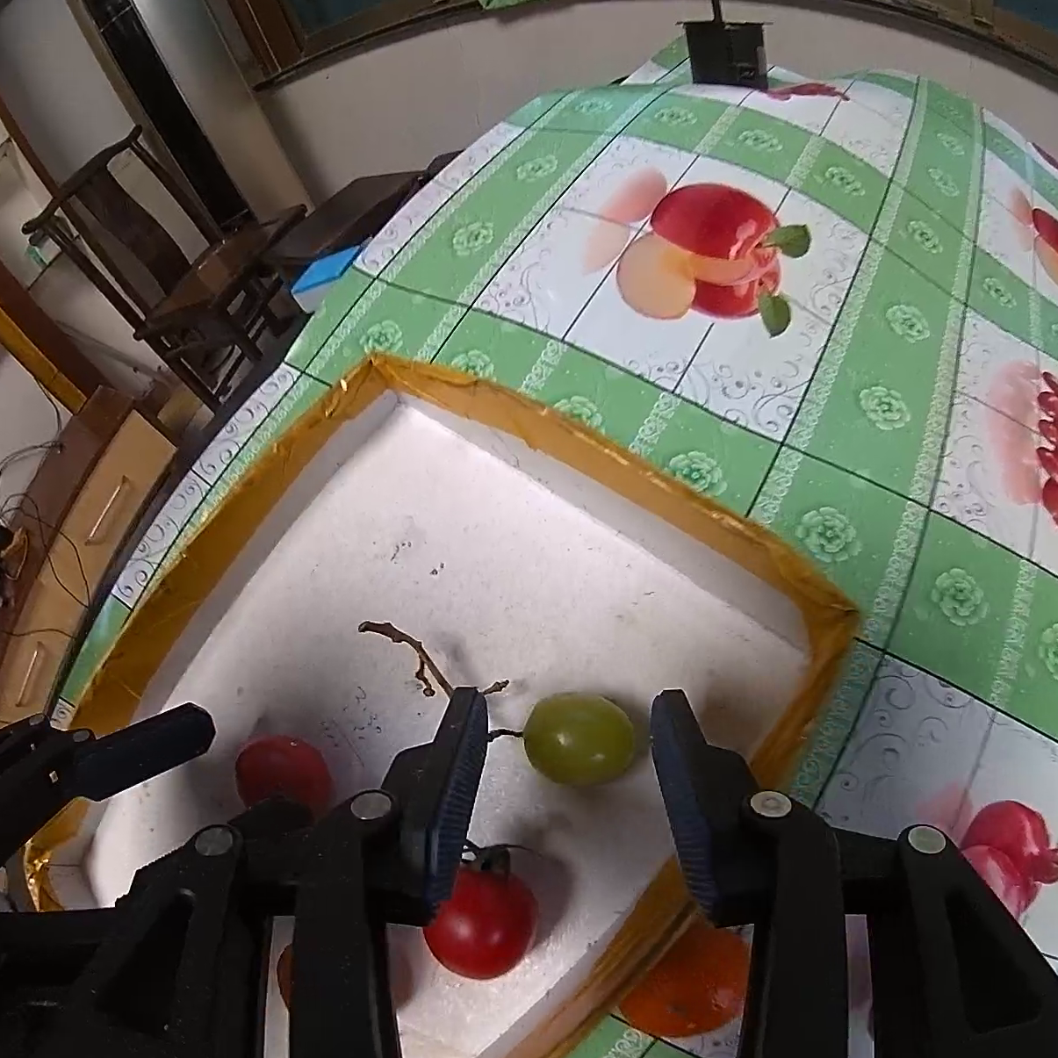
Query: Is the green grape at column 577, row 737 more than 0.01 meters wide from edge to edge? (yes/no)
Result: yes
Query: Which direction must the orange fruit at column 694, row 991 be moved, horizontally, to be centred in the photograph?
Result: left
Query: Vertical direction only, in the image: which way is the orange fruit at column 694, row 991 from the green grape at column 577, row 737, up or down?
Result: down
